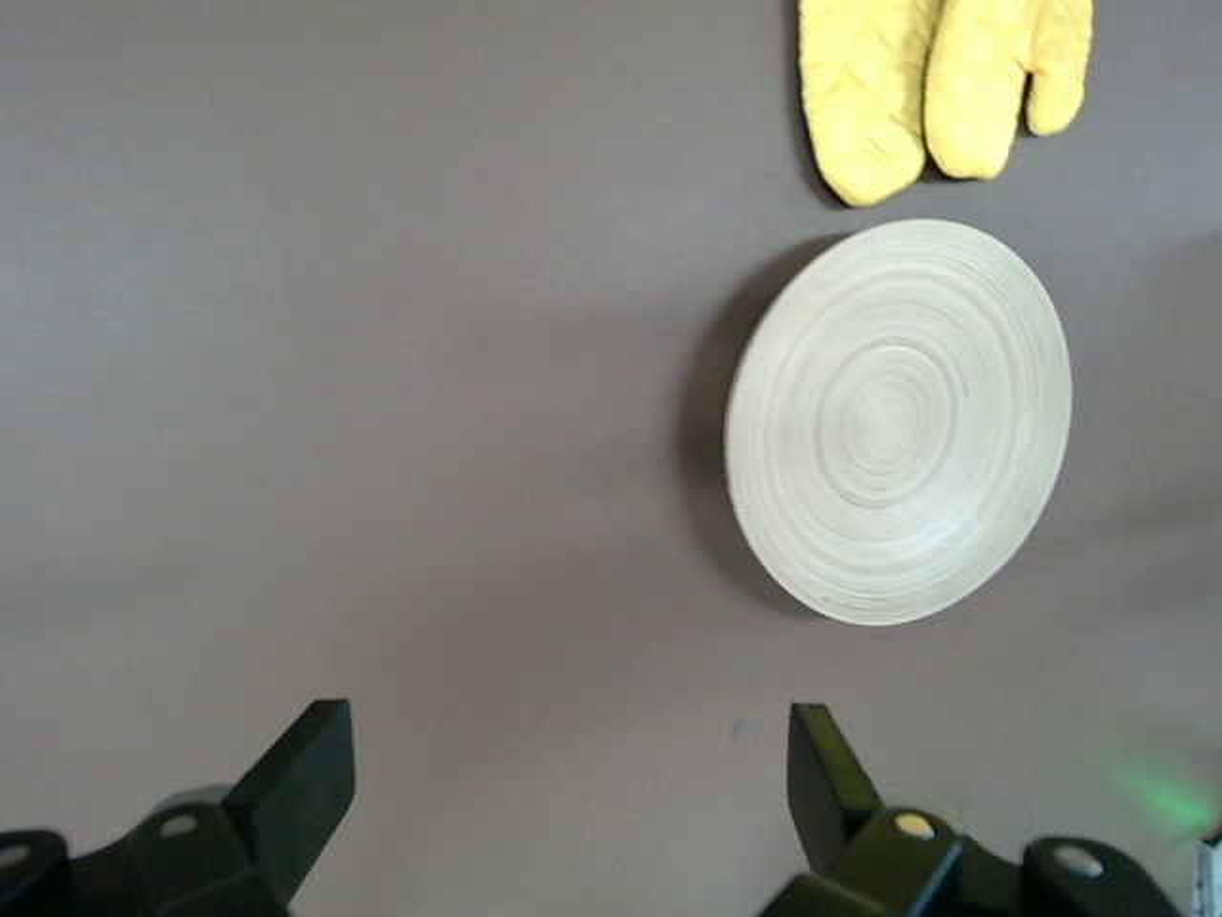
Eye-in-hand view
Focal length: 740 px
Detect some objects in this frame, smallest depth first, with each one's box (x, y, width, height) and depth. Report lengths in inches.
- yellow oven mitt: [798, 0, 143, 206]; 19.7 in
- yellow oven mitt: [924, 0, 168, 180]; 20.0 in
- white round plate: [726, 220, 345, 405]; 22.4 in

